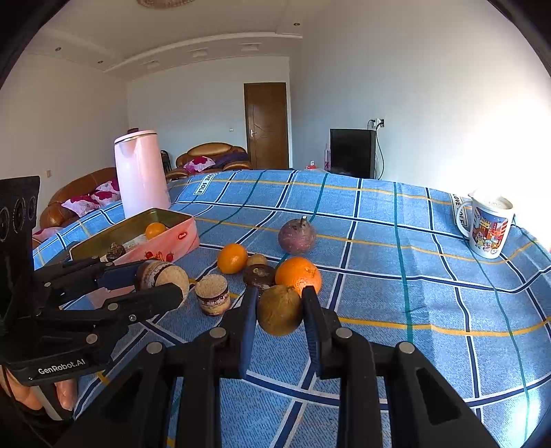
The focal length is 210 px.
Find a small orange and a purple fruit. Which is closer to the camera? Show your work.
Small orange: at (297, 273), depth ≈ 19.6 cm
Purple fruit: at (297, 234), depth ≈ 26.5 cm
Depths: 19.6 < 26.5
Answer: small orange
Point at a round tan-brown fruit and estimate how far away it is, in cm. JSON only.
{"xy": [280, 305], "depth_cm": 10.3}
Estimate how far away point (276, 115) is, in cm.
399.1
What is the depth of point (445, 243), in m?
0.28
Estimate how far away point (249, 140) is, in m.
4.14
